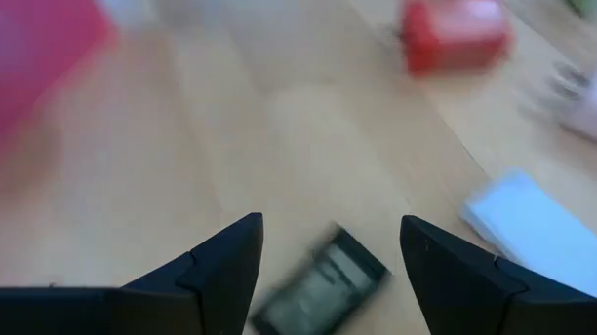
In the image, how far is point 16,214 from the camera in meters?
0.197

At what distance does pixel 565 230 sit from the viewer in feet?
0.463

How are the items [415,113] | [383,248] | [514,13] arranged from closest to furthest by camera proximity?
1. [383,248]
2. [415,113]
3. [514,13]

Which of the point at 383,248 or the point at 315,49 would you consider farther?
the point at 315,49

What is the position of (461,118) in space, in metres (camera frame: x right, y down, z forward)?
(0.099, -0.030, 0.190)

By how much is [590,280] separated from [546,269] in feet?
0.054

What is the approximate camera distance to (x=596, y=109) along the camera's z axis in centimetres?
15.8

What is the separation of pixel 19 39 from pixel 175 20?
104mm

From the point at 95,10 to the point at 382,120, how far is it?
0.742ft

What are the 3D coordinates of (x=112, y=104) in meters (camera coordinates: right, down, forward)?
(-0.134, -0.045, 0.228)

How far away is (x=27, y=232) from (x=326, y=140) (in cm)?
18.9

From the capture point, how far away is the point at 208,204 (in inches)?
7.25

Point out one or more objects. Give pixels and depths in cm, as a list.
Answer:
- black block (321, 293): 14.5 cm

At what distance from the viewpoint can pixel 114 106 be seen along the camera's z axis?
22.7cm

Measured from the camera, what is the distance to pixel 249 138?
0.659ft

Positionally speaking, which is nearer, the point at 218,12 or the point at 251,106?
the point at 251,106

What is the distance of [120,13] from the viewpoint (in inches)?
10.80

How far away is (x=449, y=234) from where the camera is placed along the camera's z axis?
0.288ft
